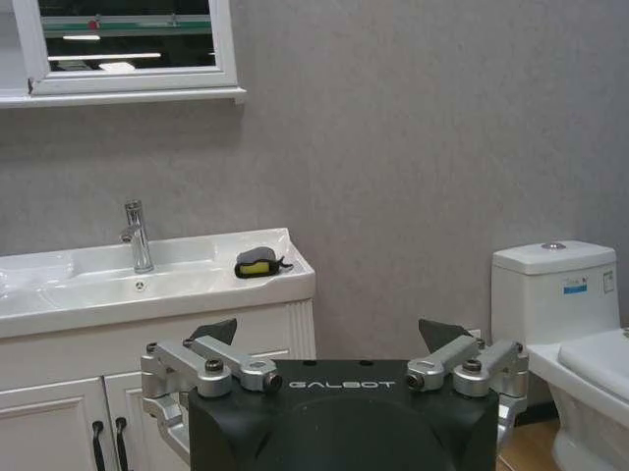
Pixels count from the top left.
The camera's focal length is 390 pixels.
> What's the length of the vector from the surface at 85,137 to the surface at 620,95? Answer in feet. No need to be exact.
6 ft
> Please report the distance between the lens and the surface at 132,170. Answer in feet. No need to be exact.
3 ft
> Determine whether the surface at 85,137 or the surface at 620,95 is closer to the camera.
the surface at 85,137
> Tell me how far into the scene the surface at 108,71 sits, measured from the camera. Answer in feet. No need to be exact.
3 ft
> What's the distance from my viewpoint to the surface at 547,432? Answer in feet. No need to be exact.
4 ft
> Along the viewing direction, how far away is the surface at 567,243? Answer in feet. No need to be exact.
4 ft
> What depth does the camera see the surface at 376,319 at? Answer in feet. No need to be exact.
4 ft
